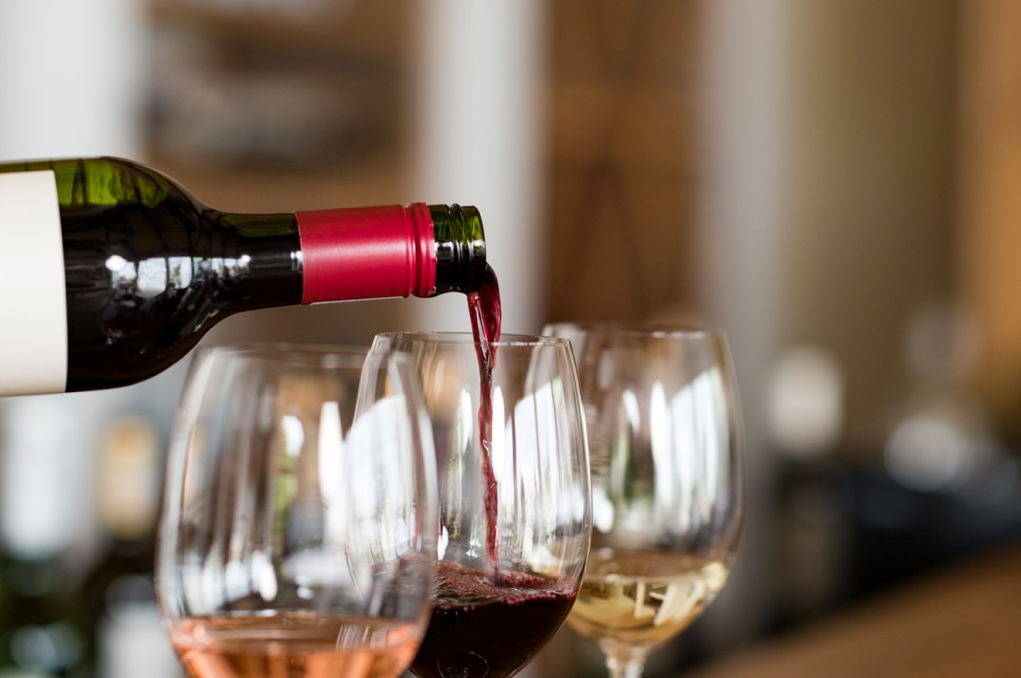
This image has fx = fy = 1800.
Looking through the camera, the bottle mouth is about 57.8 cm away.
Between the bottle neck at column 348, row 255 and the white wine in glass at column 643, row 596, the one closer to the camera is the bottle neck.
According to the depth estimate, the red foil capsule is 56.7 cm from the camera.
